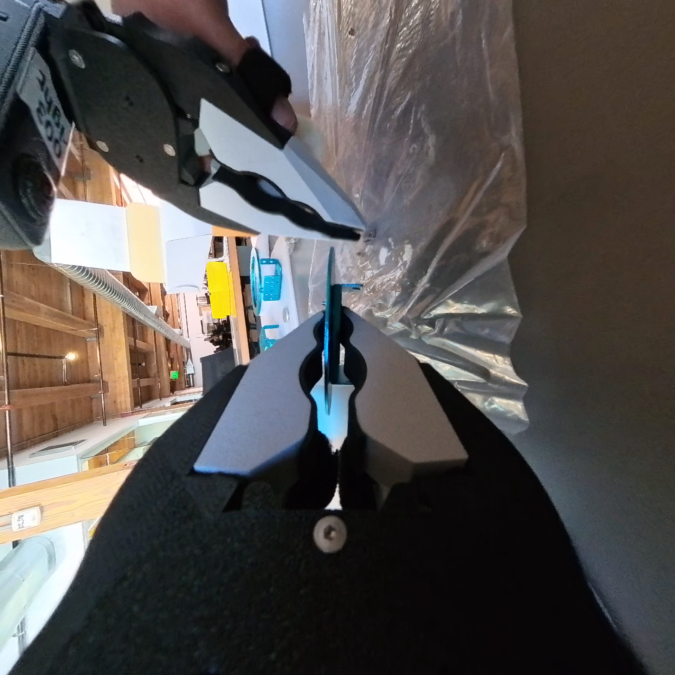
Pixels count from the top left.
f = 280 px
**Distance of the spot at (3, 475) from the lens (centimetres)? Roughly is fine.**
291 cm

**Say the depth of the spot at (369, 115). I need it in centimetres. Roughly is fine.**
17 cm

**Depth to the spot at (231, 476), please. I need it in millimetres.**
63 mm

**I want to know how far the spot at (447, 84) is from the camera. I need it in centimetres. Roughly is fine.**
12 cm

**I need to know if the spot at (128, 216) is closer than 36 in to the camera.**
no

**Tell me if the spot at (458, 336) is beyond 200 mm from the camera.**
no

